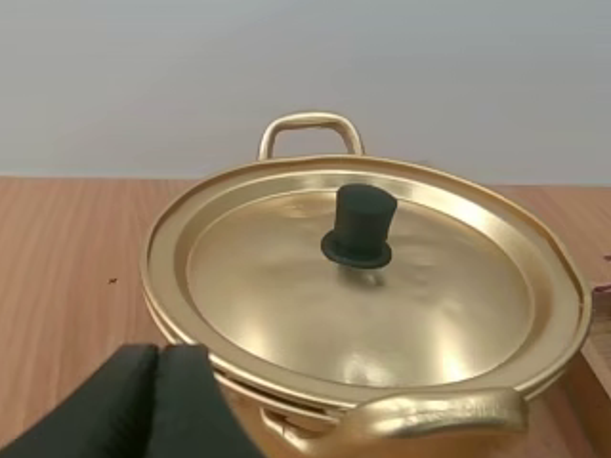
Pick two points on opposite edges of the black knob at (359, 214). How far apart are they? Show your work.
True size: about 3.1 cm
Edges: (354, 265), (363, 184)
Size in the image = sqrt((363 - 354)^2 + (265 - 184)^2) = 81 px
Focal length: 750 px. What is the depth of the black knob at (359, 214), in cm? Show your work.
Depth = focal length * true size / size in the image = 750 * 3.1 / 81 = 28.7 cm
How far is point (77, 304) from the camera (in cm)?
37.6
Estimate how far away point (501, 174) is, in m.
0.507
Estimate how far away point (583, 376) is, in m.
0.317
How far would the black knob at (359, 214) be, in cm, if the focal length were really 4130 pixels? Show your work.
Depth = focal length * true size / size in the image = 4130 * 3.1 / 81 = 158.1 cm
